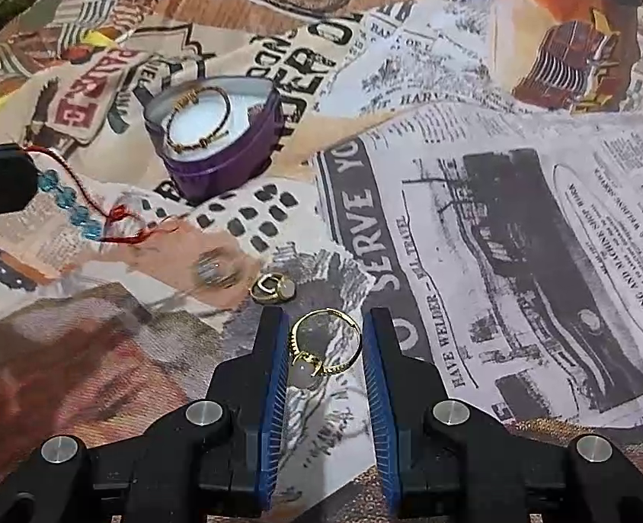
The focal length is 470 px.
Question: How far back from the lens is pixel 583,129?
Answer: 291 mm

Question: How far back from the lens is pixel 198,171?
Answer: 281 mm

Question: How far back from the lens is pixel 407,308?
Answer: 198 mm

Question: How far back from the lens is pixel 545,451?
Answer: 72 mm

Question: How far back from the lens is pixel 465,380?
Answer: 174 mm

